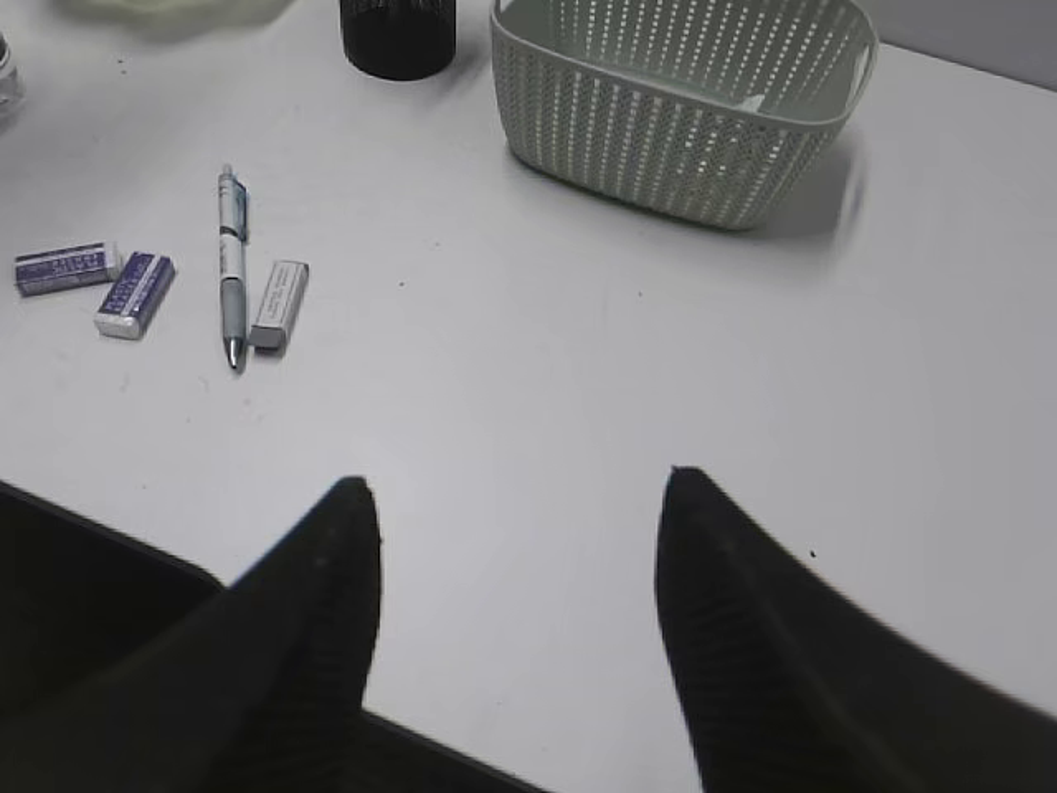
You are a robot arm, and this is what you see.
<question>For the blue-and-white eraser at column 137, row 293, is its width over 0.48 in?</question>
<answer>Yep.</answer>
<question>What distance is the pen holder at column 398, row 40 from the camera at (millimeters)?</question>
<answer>519 mm.</answer>
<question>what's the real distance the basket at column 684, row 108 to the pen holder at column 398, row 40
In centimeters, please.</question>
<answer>21.0 cm.</answer>
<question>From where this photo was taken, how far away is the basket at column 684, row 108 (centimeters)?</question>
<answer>40.9 cm.</answer>
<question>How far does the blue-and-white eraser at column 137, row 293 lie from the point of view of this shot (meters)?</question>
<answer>0.400 m.</answer>
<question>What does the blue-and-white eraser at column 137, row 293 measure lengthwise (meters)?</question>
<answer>0.047 m.</answer>
